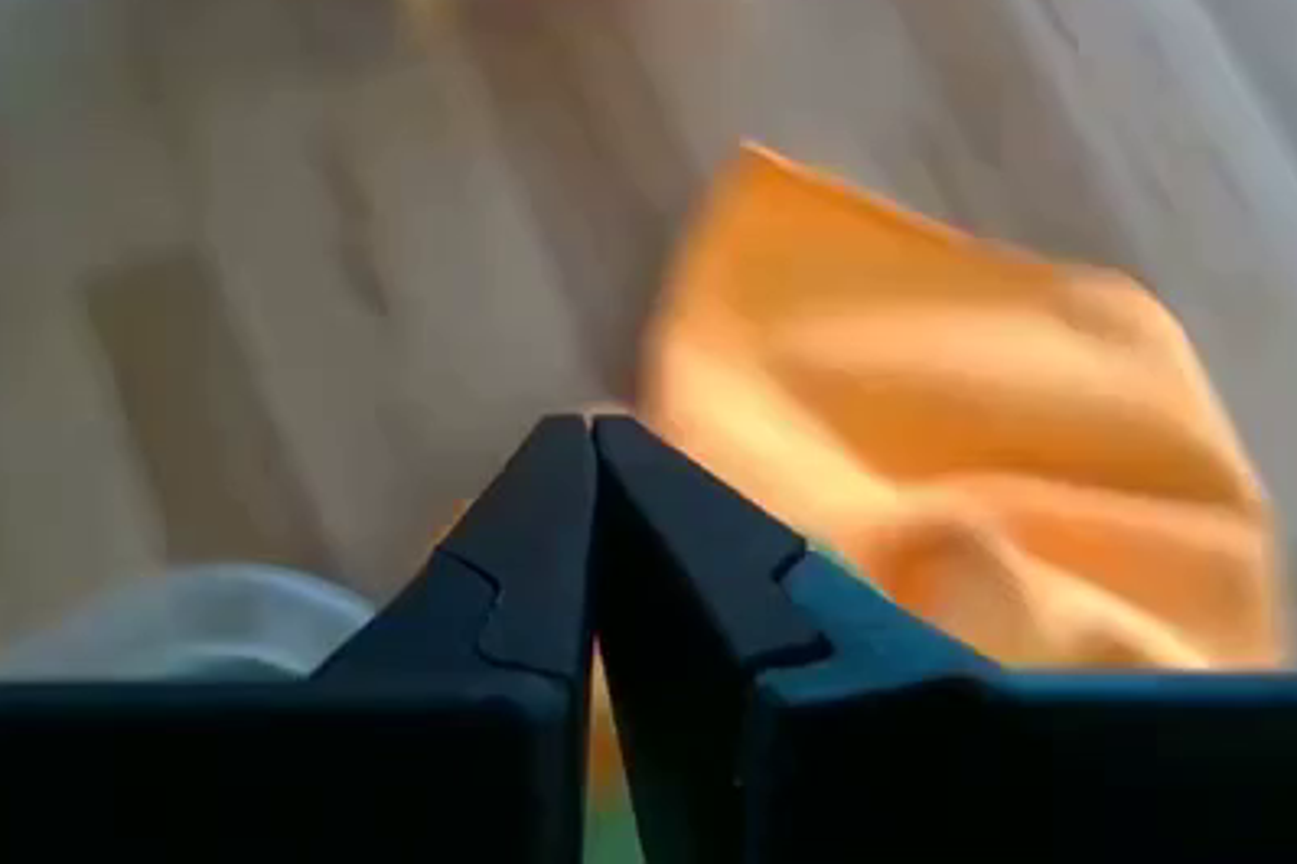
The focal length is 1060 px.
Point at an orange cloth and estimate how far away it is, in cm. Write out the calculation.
Location: (940, 389)
Endpoints: (654, 328), (1276, 543)
Apparent size = sqrt((1276 - 654)^2 + (543 - 328)^2) = 658 px
Physical size: about 16.4 cm
Distance from the camera = focal length * physical size / apparent size = 1060 * 16.4 / 658 = 26.4 cm
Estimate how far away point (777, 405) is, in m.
0.291
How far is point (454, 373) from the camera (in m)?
0.305
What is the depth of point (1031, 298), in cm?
30.1
